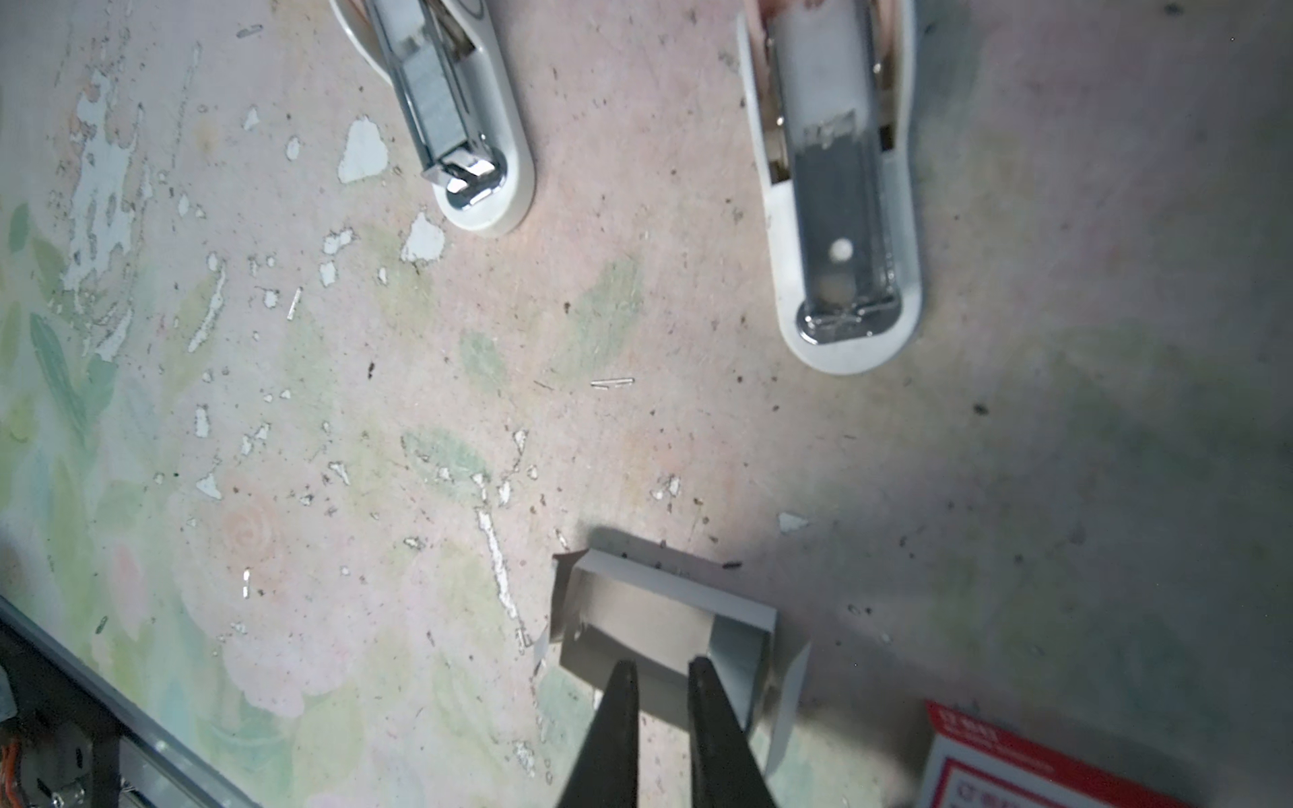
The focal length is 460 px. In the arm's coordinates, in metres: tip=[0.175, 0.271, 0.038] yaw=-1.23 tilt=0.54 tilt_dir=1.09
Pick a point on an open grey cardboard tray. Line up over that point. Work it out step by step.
Open grey cardboard tray: pixel (699, 598)
Going straight down, the gripper lands at: (681, 636)
Gap right in the picture ≈ 0.004 m
Gap up in the picture ≈ 0.008 m
Picture right, in the arm's axes = (cos(yaw), sin(yaw)) = (cos(-1.23), sin(-1.23)) = (0.334, -0.942)
Picture up, in the arm's axes = (-sin(yaw), cos(yaw)) = (0.942, 0.334)
Move = gap right × picture right + gap up × picture up = 0.004 × (0.334, -0.942) + 0.008 × (0.942, 0.334) = (0.009, -0.001) m
Goal = tip + move = (0.175, 0.271) + (0.009, -0.001) = (0.184, 0.270) m
Distance to move = √(0.009² + (-0.001)²) = 0.009 m
Lined up before moving (within 0.02 m)? 0.009 < 0.02, so yes
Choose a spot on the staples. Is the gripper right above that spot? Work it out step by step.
Staples: pixel (612, 383)
Going straight down, the gripper lands at: (681, 636)
Gap right in the picture ≈ -0.021 m
Gap up in the picture ≈ 0.057 m
Picture right, in the arm's axes = (cos(yaw), sin(yaw)) = (cos(-1.23), sin(-1.23)) = (0.334, -0.942)
Picture up, in the arm's axes = (-sin(yaw), cos(yaw)) = (0.942, 0.334)
Move = gap right × picture right + gap up × picture up = -0.021 × (0.334, -0.942) + 0.057 × (0.942, 0.334) = (0.047, 0.039) m
Goal = tip + move = (0.175, 0.271) + (0.047, 0.039) = (0.222, 0.310) m
Distance to move = √(0.047² + 0.039²) = 0.061 m
Lined up (within 0.02 m)? 0.061 ≥ 0.02, so no
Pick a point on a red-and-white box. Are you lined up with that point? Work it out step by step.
Red-and-white box: pixel (1015, 769)
Going straight down, the gripper lands at: (681, 636)
Gap right in the picture ≈ 0.067 m
Gap up in the picture ≈ -0.011 m
Picture right, in the arm's axes = (cos(yaw), sin(yaw)) = (cos(-1.23), sin(-1.23)) = (0.334, -0.942)
Picture up, in the arm's axes = (-sin(yaw), cos(yaw)) = (0.942, 0.334)
Move = gap right × picture right + gap up × picture up = 0.067 × (0.334, -0.942) + (-0.011) × (0.942, 0.334) = (0.012, -0.067) m
Goal = tip + move = (0.175, 0.271) + (0.012, -0.067) = (0.187, 0.204) m
Distance to move = √(0.012² + (-0.067)²) = 0.068 m
Lined up (within 0.02 m)? 0.068 ≥ 0.02, so no
